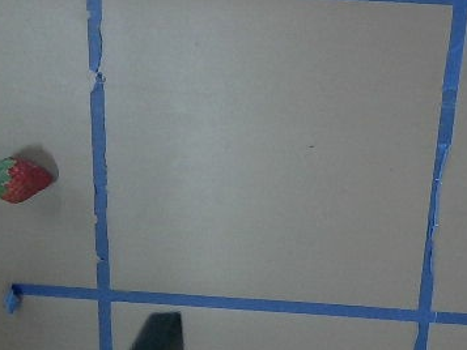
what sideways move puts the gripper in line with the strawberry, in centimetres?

Left by 21.8 cm

